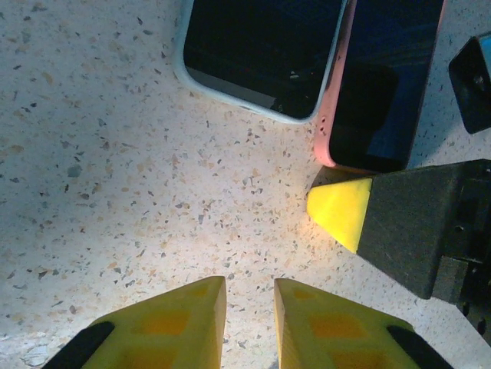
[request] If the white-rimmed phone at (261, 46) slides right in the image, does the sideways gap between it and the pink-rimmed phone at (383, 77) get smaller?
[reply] yes
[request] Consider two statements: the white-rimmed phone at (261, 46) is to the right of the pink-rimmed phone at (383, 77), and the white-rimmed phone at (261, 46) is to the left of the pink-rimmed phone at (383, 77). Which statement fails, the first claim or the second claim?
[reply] the first claim
